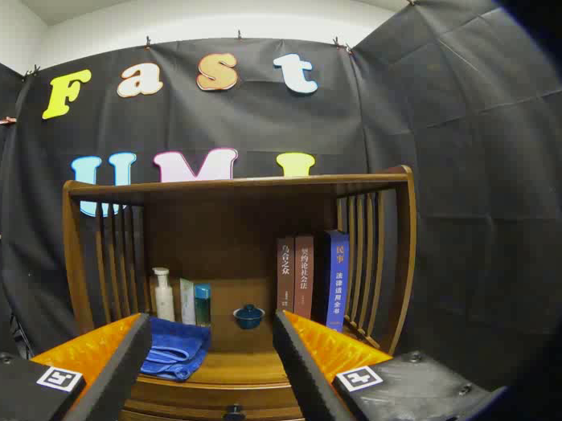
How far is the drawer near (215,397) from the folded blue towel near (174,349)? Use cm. 12.8 centimetres
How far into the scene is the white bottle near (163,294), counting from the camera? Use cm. 55.2 centimetres
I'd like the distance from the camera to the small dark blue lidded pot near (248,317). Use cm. 57.3 centimetres
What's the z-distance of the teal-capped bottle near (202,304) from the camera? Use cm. 57.1 centimetres
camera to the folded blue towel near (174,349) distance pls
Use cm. 37.3 centimetres
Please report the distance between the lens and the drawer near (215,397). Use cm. 32.4 centimetres
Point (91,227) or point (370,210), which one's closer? Point (370,210)
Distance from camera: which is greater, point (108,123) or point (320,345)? Point (108,123)
